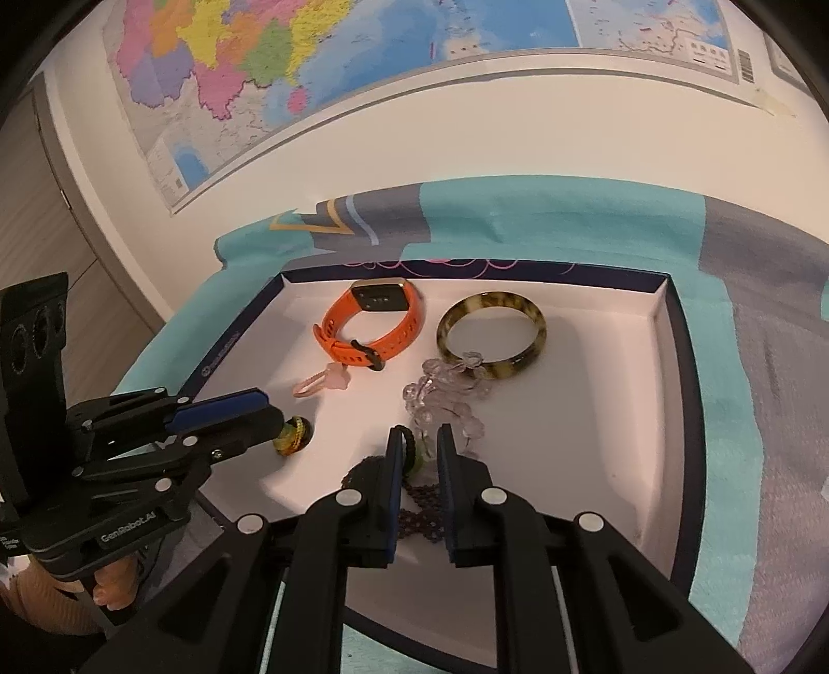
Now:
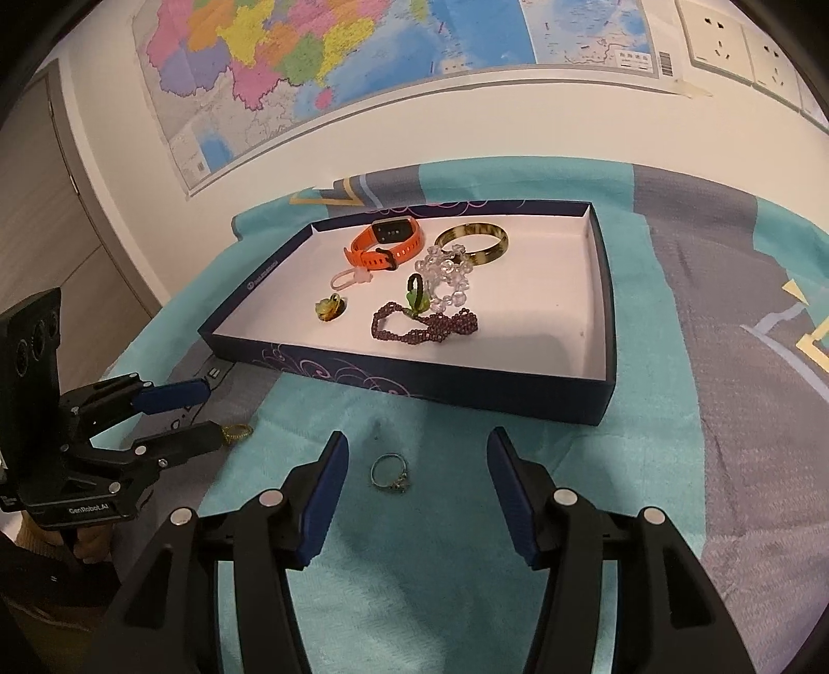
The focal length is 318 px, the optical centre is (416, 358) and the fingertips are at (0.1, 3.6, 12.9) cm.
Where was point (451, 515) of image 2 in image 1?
out of view
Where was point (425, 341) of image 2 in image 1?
[414, 533]
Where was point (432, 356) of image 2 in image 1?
[423, 562]
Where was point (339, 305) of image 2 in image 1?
[302, 435]
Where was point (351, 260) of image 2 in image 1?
[323, 345]
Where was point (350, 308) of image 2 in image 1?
[317, 437]
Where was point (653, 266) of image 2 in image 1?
[739, 385]
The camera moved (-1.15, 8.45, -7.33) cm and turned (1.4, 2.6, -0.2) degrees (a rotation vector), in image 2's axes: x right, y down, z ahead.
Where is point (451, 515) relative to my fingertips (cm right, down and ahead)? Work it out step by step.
Same point in image 1: out of view, so can't triangulate
Estimated depth: about 11.8 cm
Right of the camera: about 1.4 cm
Down from the camera: about 6.4 cm
From the fingertips = (right, down, depth) - fingertips = (1.4, 6.4, 11.8) - (0.1, 3.6, 12.9) = (1.3, 2.8, -1.1) cm
Between the fingers? no
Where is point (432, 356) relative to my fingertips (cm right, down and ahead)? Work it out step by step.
Same point in image 1: (423, 562)
Lens distortion: too large to triangulate
Estimated depth: about 17.9 cm
Right of the camera = (x - centre x) * depth / focal length = (432 - 416) * 17.9 / 318 = 0.9 cm
Down from the camera = (y - centre y) * depth / focal length = (356 - 358) * 17.9 / 318 = -0.1 cm
From the fingertips = (right, down, depth) - fingertips = (0.9, -0.1, 17.9) - (0.1, 3.6, 12.9) = (0.8, -3.7, 5.0) cm
Between the fingers? no
